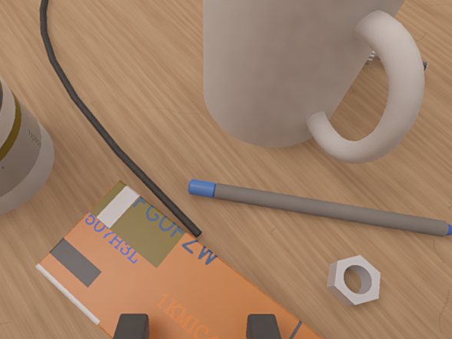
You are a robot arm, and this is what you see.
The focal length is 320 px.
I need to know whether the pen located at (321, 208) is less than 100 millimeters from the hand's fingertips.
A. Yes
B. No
A
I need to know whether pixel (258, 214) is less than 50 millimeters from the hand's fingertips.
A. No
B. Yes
A
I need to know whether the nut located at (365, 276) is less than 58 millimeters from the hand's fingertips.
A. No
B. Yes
A
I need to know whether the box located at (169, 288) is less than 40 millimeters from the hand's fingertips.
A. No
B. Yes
B
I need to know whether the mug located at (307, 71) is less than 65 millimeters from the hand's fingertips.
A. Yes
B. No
B
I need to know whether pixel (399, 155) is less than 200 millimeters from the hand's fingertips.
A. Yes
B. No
A
